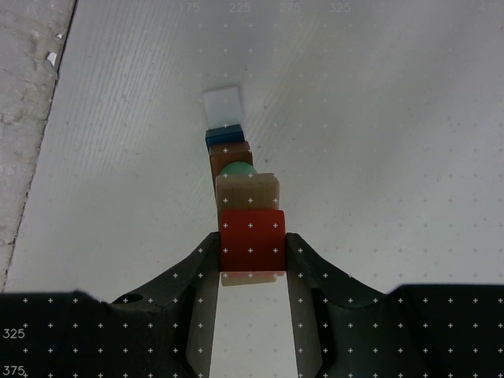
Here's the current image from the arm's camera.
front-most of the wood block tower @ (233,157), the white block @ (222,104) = wood block tower
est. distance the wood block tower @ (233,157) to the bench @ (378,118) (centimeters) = 16.0
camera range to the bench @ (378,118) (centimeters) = 29.5
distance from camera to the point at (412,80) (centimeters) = 28.4
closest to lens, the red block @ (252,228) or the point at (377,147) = red block @ (252,228)
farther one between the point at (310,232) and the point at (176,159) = point at (310,232)
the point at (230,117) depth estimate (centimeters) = 27.3
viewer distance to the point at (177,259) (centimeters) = 32.9
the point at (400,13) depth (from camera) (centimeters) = 26.0
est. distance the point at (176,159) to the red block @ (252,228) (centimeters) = 16.6
